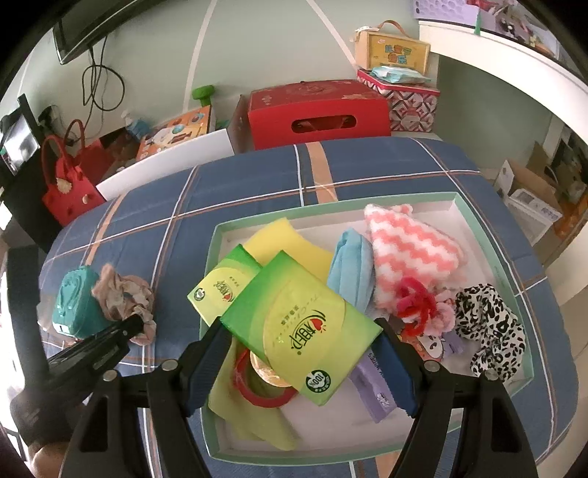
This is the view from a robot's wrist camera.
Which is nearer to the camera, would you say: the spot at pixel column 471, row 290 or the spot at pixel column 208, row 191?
spot at pixel column 471, row 290

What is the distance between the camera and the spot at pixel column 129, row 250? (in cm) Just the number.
28.2

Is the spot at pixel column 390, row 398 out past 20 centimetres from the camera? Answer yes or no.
No.

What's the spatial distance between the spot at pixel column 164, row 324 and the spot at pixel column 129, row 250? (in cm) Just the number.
16.0

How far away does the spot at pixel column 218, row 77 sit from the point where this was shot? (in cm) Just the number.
49.7

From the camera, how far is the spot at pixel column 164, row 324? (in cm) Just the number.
21.1

